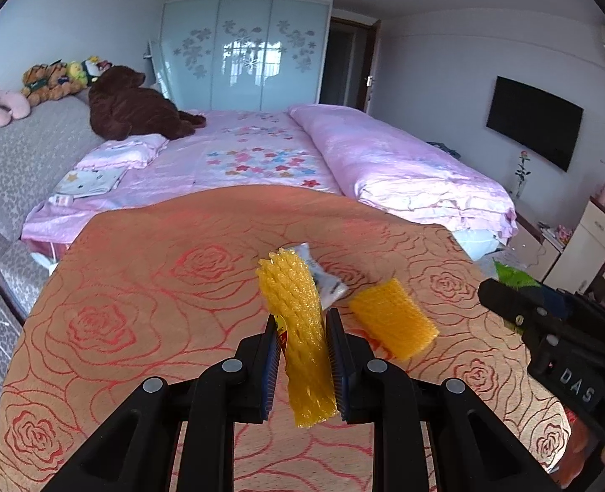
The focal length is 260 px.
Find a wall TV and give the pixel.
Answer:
(533, 122)

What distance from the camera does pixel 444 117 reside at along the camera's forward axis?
7.462 feet

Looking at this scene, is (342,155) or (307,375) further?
(342,155)

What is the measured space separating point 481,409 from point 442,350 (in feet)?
0.657

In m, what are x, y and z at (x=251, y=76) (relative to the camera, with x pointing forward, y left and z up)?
(2.881, 0.672, 2.264)

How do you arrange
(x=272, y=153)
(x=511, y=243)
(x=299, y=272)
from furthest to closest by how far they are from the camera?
1. (x=511, y=243)
2. (x=272, y=153)
3. (x=299, y=272)

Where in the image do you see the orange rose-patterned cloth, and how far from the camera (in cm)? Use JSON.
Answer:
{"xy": [155, 311], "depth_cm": 20.7}

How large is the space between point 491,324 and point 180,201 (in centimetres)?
49.0

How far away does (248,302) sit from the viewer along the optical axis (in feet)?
0.779

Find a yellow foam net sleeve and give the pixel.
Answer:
[298,324]

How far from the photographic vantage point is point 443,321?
0.247m

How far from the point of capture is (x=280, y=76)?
9.677 feet

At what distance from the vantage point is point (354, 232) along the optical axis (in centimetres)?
36.3

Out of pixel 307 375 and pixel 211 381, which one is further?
pixel 307 375

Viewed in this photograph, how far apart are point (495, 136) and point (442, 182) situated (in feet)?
5.715

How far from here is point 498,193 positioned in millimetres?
817

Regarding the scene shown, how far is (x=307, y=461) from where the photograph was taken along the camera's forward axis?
12.9cm

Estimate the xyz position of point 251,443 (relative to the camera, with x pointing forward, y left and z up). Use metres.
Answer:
(0.135, 0.034, -0.133)

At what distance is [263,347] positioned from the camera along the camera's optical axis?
85 mm

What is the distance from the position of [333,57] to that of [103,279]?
4286 mm

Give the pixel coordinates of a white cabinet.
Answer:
(587, 244)
